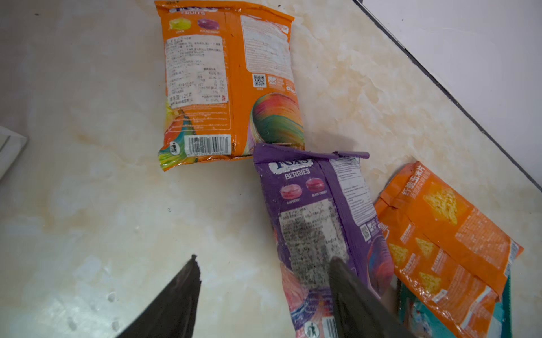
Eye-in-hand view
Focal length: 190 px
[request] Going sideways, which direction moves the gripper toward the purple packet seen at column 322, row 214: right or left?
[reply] right
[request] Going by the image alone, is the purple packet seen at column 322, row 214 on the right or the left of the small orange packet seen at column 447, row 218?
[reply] left
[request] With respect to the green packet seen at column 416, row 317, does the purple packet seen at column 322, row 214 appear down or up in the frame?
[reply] up
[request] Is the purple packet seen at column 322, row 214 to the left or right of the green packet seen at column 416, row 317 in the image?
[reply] left
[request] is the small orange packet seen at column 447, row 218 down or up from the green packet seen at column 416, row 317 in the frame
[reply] up
